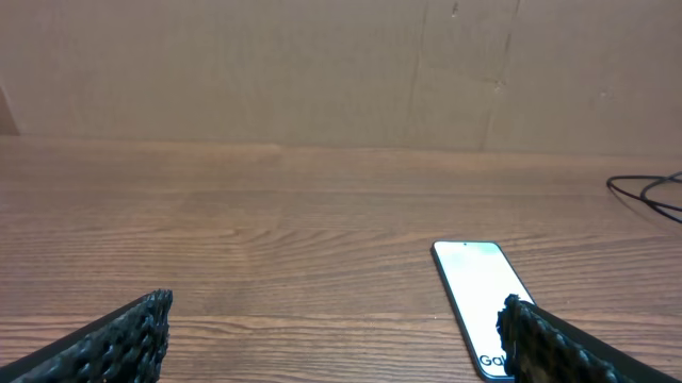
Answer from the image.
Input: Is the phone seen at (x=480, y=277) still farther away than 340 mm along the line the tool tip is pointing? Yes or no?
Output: No
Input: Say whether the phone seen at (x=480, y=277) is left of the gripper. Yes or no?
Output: No
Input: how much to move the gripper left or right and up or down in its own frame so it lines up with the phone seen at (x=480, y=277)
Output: Right by 136 mm and down by 151 mm
